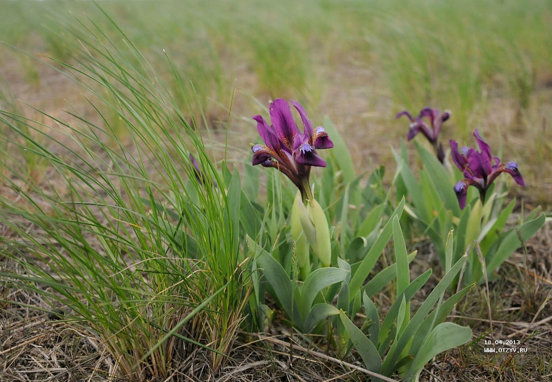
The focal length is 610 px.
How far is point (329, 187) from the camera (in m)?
0.45
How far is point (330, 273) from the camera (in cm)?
33.0
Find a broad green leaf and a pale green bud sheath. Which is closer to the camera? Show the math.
Broad green leaf: at (420, 316), depth ≈ 32.5 cm
Pale green bud sheath: at (299, 238), depth ≈ 35.8 cm
Compare the depths: 32.5 < 35.8
Closer: broad green leaf
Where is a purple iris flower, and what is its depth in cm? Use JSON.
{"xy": [289, 145], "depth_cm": 34.5}
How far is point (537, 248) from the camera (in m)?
0.46
